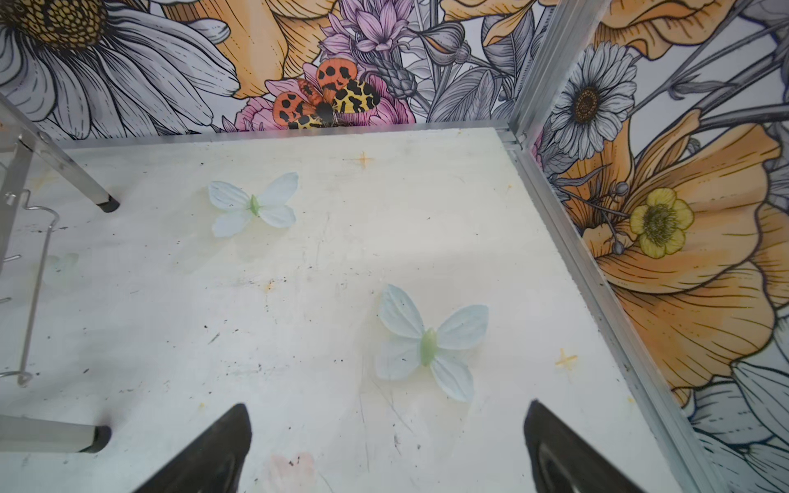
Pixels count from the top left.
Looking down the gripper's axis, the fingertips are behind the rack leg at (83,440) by 5.5 cm.
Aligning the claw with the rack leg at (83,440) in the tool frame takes 20.3 cm left and 9.6 cm down.
